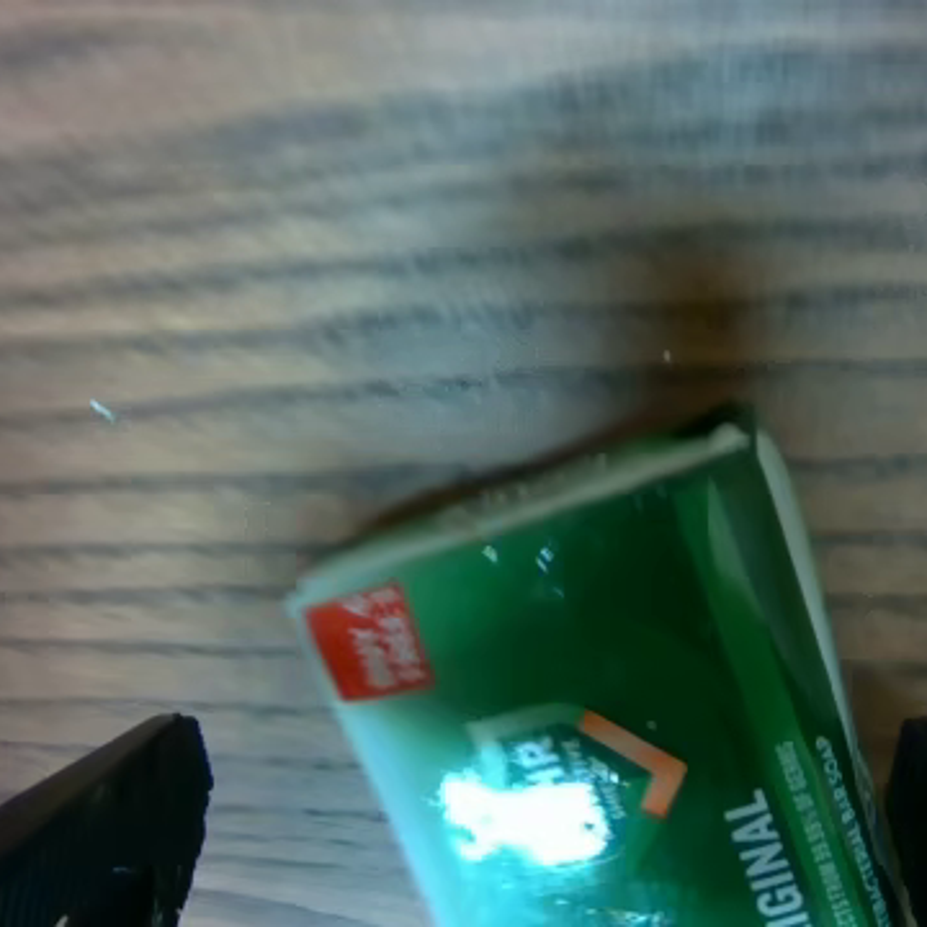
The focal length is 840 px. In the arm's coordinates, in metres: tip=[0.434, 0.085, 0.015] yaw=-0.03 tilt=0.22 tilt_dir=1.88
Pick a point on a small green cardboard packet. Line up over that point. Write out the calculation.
Small green cardboard packet: at (567, 647)
Spot straight below the gripper: (534, 766)
Offset right in the picture: about 0.003 m
Offset up in the picture: about 0.018 m
Picture right, in the arm's axes = (cos(yaw), sin(yaw)) = (cos(-0.03), sin(-0.03)) = (1.000, -0.030)
Picture up, in the arm's axes = (-sin(yaw), cos(yaw)) = (0.030, 1.000)
Move = offset right * picture right + offset up * picture up = 0.003 * (1.000, -0.030) + 0.018 * (0.030, 1.000) = (0.004, 0.018) m
New position = tip + move = (0.434, 0.085) + (0.004, 0.018) = (0.438, 0.103) m
Length of the move = sqrt(0.004^2 + 0.018^2) = 0.018 m
Lined up before moving (within 0.02 m)? 0.018 < 0.02, so yes
